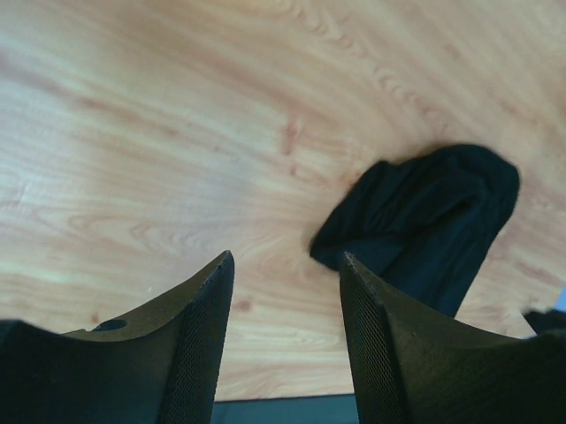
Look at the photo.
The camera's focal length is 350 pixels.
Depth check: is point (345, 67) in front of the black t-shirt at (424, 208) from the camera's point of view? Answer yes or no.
Yes.
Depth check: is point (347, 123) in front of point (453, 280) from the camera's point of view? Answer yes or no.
Yes.
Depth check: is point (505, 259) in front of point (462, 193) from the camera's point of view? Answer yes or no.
No.
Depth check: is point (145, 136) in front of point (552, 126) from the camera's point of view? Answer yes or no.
Yes.
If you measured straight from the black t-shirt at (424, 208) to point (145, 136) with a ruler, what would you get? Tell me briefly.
roughly 288 millimeters
